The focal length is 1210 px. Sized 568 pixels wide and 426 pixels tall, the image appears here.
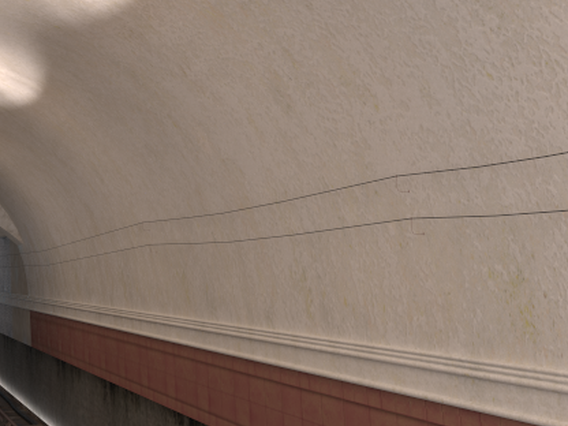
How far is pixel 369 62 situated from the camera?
6.14 metres

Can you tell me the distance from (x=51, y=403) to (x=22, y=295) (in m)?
2.98

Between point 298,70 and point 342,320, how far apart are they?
1.77 metres

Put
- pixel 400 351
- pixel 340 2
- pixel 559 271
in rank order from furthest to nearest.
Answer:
pixel 400 351 > pixel 340 2 > pixel 559 271

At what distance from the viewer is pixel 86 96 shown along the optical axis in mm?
10873

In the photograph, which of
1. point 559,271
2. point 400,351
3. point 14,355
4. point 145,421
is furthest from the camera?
point 14,355

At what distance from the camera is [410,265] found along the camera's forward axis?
675cm

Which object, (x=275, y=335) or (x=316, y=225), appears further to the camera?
(x=275, y=335)

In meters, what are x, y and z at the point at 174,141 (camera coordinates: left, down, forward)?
(0.90, -0.58, 9.86)

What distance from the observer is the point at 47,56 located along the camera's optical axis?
10.4 m

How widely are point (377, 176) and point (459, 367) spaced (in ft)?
3.70

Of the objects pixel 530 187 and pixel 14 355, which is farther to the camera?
pixel 14 355

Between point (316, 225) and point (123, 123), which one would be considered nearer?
point (316, 225)

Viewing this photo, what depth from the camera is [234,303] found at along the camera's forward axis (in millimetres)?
9987

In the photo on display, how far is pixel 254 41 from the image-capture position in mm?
7095

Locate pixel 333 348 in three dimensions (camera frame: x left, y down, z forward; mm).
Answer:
(-311, 867, 7947)

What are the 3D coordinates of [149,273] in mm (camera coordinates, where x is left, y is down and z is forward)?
(1411, 638, 12703)

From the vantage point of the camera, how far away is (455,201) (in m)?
6.06

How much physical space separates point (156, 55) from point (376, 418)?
2.98m

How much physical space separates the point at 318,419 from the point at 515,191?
10.8 ft

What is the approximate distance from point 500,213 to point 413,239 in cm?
99

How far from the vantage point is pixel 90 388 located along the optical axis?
674 inches

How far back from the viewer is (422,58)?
5673mm
